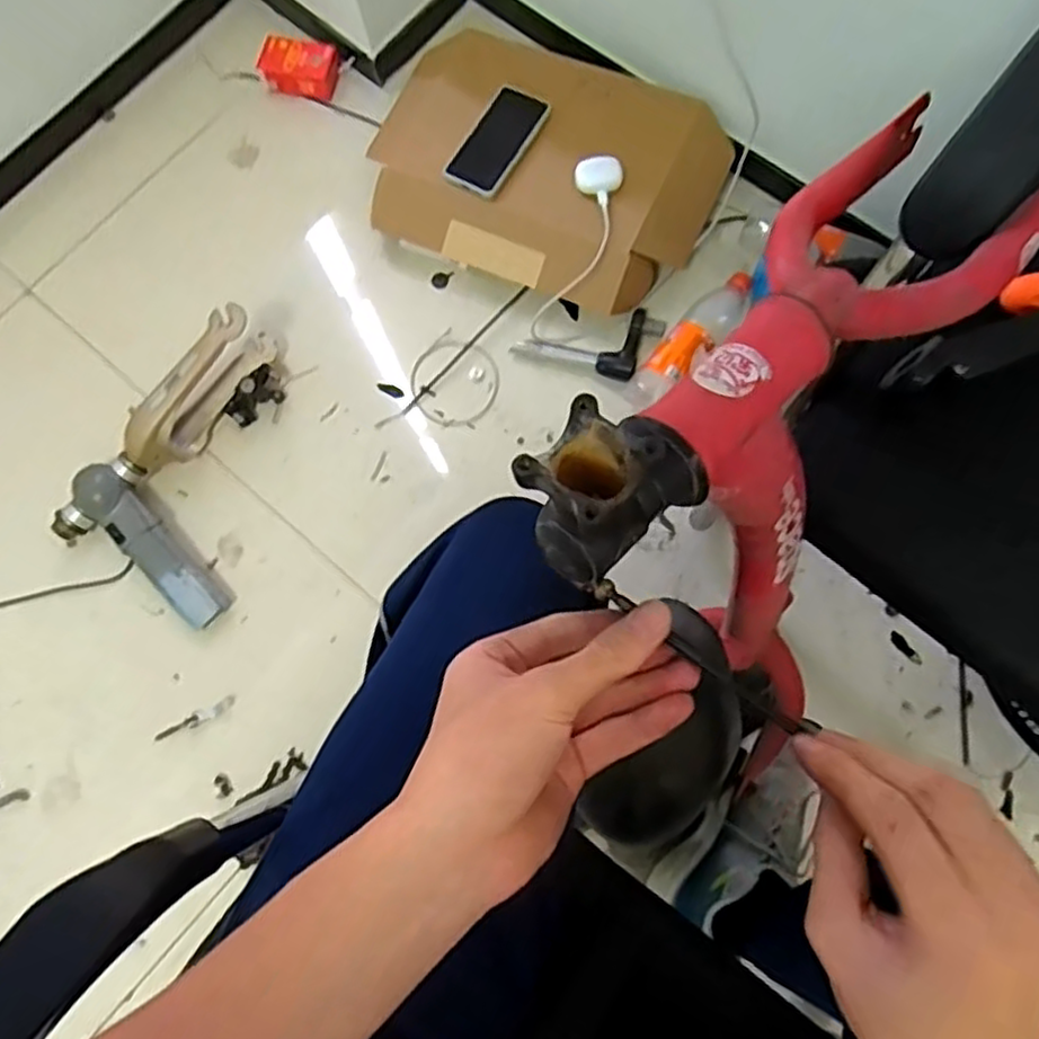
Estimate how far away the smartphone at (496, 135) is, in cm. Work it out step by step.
Edge pixels: (531, 95), (465, 189)
Real span across the view ~ 15.1 cm
Span in the image = sqrt((531 - 465)**2 + (189 - 95)**2) = 115 px
Focal length ~ 790 px
Distance = focal length * real span / span in the image = 790 * 15.1 / 115 = 103.7 cm
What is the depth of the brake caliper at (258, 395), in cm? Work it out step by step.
Edge pixels: (226, 415), (279, 377)
Real span across the view ~ 8.8 cm
Span in the image = sqrt((279 - 226)**2 + (415 - 377)**2) = 65 px
Distance = focal length * real span / span in the image = 790 * 8.8 / 65 = 107.0 cm
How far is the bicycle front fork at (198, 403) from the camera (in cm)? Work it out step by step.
Edge pixels: (245, 312), (121, 465)
Real span across the view ~ 25.6 cm
Span in the image = sqrt((245 - 121)**2 + (465 - 312)**2) = 197 px
Distance = focal length * real span / span in the image = 790 * 25.6 / 197 = 102.7 cm
